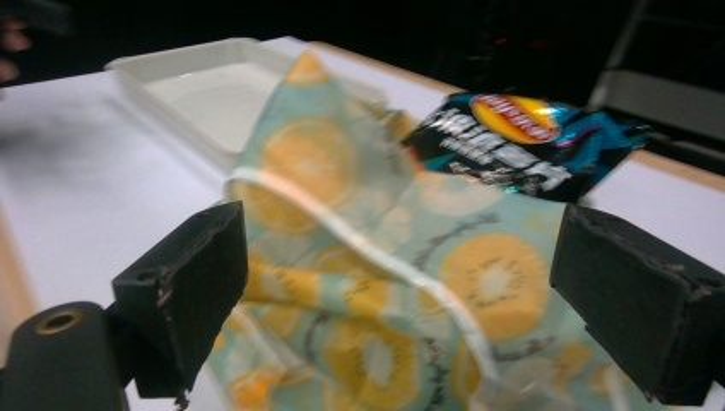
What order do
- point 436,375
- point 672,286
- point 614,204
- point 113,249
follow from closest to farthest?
point 672,286
point 436,375
point 113,249
point 614,204

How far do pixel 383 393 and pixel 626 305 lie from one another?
13.0cm

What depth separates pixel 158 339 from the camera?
6.3 centimetres

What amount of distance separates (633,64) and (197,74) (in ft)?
5.55

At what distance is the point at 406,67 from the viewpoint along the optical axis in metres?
1.69

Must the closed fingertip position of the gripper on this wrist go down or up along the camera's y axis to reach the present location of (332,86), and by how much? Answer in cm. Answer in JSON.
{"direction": "up", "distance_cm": 6.9}

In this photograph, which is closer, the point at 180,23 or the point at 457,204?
the point at 457,204

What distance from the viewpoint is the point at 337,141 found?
19.3cm

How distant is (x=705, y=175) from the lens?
0.43 m

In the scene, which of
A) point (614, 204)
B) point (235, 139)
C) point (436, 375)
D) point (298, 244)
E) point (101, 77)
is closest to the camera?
point (436, 375)

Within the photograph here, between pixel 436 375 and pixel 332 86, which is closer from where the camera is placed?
pixel 436 375

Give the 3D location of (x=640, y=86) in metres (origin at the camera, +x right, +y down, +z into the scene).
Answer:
(1.101, -0.468, 1.457)

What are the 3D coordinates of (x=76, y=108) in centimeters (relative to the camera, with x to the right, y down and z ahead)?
(-34.9, -11.8, 45.1)

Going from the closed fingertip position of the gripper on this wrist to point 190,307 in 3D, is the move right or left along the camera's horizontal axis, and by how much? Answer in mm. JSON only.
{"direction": "left", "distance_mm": 40}

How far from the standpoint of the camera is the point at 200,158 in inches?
14.82

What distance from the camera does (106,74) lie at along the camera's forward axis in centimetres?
54.1

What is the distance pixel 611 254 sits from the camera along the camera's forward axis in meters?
0.07

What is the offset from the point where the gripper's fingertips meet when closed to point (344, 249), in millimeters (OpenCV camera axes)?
(-17, 15, 68)

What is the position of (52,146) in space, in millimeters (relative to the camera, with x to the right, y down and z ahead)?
(-321, -61, 382)

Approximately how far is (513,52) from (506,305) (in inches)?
87.84

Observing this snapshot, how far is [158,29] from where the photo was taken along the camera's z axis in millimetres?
1071

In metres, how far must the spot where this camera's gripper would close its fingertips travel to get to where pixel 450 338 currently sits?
0.08

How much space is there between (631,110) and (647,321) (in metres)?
1.83

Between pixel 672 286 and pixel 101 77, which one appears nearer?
pixel 672 286

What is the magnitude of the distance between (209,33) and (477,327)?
4.432 ft

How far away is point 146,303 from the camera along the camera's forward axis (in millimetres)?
60
